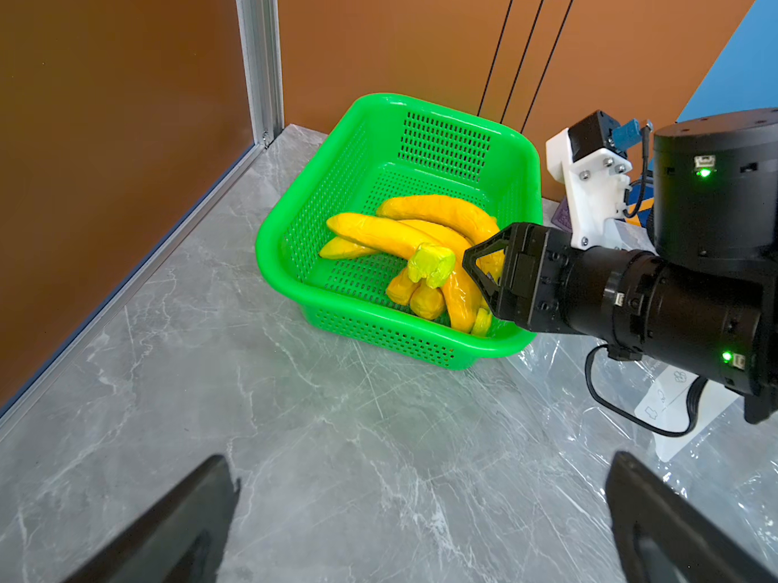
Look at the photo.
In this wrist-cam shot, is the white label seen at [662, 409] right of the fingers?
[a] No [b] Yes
b

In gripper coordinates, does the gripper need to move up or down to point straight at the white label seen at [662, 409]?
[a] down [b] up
a

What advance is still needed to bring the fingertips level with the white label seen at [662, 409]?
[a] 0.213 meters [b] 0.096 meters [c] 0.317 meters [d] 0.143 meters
a

